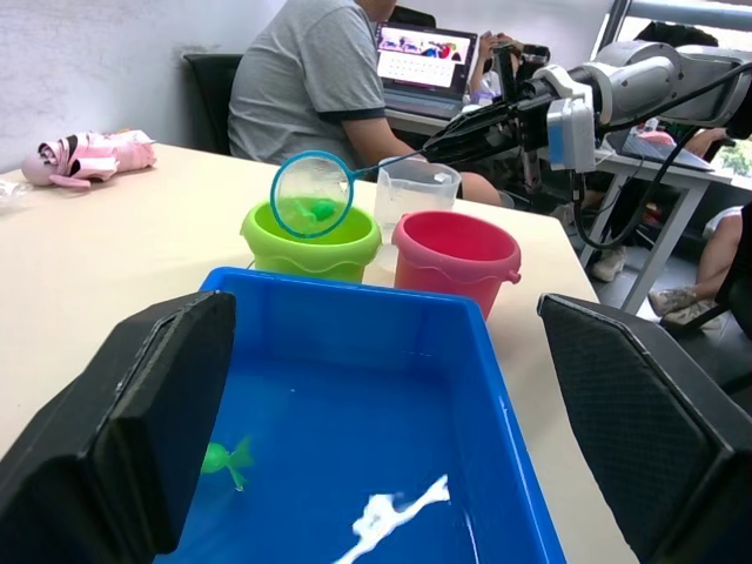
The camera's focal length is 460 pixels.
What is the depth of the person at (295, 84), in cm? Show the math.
Physical size ≈ 30.9 cm
Edges: (233, 84), (381, 84)
Size in the image = 381 − 233 = 148 px
Distance = focal length × physical size / size in the image = 460 × 30.9 / 148 = 96.0 cm
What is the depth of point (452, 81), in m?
1.390
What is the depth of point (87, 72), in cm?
72.4
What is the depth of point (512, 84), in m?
0.361
